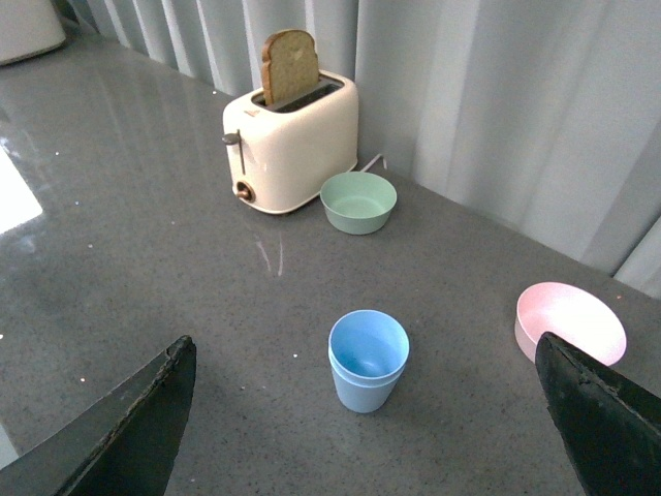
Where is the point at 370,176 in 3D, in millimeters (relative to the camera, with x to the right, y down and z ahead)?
(67, -130, 698)

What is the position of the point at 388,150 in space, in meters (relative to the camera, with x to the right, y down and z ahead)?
(0.109, -0.193, 0.775)

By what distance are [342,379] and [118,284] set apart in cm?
36.3

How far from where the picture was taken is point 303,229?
654 mm

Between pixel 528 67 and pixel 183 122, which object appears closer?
pixel 528 67

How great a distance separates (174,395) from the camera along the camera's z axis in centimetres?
8.4

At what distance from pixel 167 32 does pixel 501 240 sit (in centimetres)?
96.7

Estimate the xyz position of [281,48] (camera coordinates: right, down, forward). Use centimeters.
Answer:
(-6.7, -27.9, 55.8)

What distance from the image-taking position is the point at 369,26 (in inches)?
25.09

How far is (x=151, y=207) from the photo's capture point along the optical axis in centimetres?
68.8

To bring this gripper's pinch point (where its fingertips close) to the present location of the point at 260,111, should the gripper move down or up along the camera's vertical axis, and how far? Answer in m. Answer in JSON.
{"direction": "up", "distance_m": 0.220}

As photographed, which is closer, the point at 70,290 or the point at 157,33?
the point at 70,290

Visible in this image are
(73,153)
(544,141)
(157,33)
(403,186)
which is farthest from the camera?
(157,33)

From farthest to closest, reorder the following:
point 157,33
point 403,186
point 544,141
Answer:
point 157,33
point 403,186
point 544,141

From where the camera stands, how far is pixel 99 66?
1.106m

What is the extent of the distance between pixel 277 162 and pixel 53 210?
0.399m

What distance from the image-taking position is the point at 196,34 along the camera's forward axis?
96.4 centimetres

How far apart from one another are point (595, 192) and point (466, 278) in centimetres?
20.5

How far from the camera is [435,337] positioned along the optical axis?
51.5cm

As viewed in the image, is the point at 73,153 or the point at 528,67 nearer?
the point at 528,67

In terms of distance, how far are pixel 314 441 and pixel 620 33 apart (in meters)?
0.551

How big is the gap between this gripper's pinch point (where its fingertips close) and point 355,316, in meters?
0.323

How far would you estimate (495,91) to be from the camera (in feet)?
1.887

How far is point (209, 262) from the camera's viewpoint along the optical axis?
0.599 m

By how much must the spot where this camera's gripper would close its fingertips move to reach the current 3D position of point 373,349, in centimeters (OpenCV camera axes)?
(3.8, 8.1, 34.1)

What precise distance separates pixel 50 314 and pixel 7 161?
0.435m

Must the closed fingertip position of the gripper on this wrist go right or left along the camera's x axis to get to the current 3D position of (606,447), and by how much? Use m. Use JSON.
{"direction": "right", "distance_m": 0.044}
